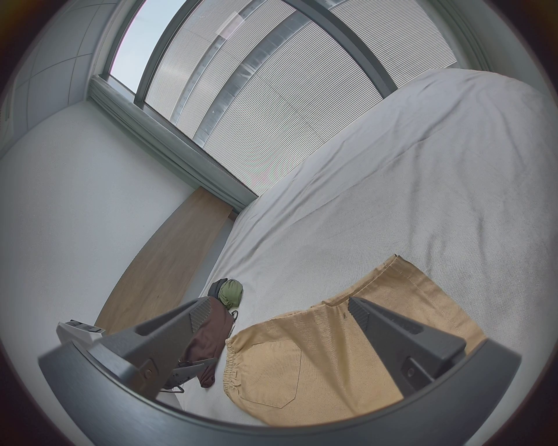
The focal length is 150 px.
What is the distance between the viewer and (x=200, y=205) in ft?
4.046

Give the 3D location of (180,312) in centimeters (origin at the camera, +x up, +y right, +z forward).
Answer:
(-4.6, -5.1, 6.2)

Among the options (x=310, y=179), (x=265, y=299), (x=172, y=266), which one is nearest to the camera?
(x=265, y=299)

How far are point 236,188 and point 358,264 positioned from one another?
123.9cm

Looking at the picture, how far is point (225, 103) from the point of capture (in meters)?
0.941

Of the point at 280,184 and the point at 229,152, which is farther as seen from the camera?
the point at 229,152

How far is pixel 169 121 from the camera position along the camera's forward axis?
1.056m

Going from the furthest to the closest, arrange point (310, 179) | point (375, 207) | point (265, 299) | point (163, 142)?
point (163, 142) → point (310, 179) → point (265, 299) → point (375, 207)

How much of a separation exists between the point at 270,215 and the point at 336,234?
0.473m

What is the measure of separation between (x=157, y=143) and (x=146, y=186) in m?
0.397

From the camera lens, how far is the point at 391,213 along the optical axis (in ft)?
0.863

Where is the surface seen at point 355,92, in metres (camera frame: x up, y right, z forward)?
(0.904, 0.534, 0.760)

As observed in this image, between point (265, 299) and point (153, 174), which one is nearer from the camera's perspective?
point (265, 299)

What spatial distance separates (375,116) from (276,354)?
0.999 meters

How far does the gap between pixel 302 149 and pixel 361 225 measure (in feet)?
3.196

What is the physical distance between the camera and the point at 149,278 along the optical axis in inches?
27.92

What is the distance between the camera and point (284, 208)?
0.707 metres

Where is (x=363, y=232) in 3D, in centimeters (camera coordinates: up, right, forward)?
(-2.0, 18.1, 29.4)

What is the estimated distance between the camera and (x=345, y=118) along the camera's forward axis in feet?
2.924

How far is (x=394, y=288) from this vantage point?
0.179m

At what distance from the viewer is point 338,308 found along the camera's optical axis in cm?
21.5

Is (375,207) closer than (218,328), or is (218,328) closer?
(375,207)

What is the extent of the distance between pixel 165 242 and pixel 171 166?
76.7 centimetres
